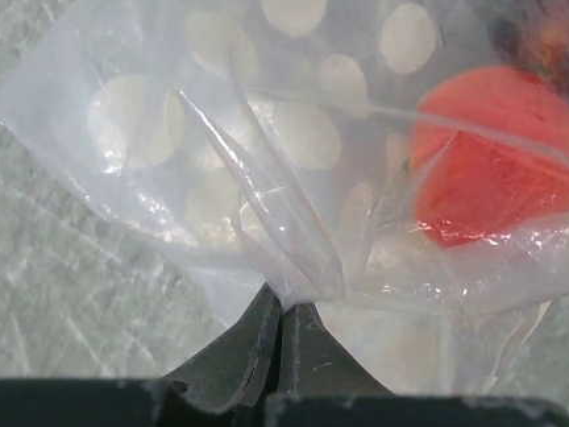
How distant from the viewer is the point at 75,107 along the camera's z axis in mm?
293

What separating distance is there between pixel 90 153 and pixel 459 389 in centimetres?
25.9

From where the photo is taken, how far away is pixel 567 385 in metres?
0.305

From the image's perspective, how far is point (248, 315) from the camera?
11.5 centimetres

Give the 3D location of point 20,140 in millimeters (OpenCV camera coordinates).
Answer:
(-154, -43, 309)

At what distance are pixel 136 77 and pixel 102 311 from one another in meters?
0.155

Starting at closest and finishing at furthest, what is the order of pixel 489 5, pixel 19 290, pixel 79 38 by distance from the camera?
pixel 489 5, pixel 79 38, pixel 19 290

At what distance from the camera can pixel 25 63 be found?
0.297 meters

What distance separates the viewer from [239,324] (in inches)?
4.27

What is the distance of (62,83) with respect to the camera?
0.962 ft

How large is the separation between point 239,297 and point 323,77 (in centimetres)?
13.7

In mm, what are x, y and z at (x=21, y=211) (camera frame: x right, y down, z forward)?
(-163, -1, 327)

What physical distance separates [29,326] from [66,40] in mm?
190

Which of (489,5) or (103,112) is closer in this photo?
(489,5)

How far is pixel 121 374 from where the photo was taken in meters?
0.353

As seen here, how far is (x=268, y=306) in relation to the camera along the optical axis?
121mm

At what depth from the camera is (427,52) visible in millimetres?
255

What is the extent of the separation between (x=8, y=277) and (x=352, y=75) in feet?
0.840

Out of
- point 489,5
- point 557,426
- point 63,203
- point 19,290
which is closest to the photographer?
point 557,426

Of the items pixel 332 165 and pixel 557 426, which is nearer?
pixel 557 426

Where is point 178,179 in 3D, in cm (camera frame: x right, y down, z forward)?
(-5.6, -1.8, 28.1)

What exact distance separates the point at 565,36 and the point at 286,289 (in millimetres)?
202

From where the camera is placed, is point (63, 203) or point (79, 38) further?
point (63, 203)
